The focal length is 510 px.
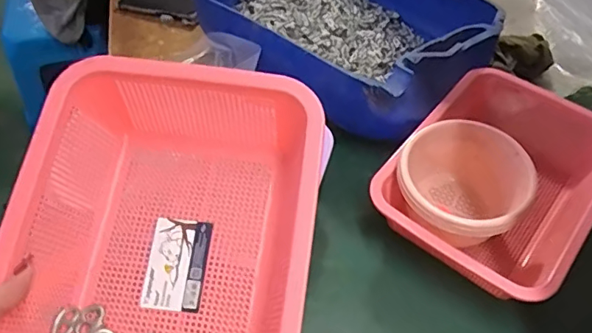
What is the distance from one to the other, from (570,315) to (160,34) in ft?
2.464

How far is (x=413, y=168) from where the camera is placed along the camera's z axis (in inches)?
25.59

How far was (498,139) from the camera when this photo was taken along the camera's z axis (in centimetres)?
62.4

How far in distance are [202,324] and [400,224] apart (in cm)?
29.1

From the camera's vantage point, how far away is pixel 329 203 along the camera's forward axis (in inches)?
25.39

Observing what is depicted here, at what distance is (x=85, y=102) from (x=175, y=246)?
127mm

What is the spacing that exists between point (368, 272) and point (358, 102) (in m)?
0.216

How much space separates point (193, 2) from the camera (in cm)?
90.5

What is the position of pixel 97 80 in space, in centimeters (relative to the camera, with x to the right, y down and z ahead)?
(-14.1, -6.1, 36.4)

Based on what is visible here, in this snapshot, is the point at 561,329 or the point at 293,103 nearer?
the point at 293,103

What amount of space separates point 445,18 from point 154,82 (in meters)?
0.604

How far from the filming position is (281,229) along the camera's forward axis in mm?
391

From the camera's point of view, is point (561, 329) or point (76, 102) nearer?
point (76, 102)

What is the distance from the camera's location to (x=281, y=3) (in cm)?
85.9

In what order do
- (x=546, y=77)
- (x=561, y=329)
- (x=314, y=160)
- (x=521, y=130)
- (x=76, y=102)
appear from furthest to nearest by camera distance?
(x=546, y=77) → (x=521, y=130) → (x=561, y=329) → (x=76, y=102) → (x=314, y=160)

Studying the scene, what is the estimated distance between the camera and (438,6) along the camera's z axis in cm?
84.1

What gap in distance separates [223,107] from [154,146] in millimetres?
73

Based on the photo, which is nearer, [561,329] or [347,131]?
[561,329]

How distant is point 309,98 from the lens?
1.141ft

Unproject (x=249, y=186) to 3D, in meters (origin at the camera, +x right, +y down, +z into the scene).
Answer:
(-0.037, 0.016, 0.408)

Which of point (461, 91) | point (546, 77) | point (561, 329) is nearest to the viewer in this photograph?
point (561, 329)

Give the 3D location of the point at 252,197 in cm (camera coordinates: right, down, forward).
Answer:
(-3.4, 2.5, 40.5)

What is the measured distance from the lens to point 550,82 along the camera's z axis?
0.837 meters
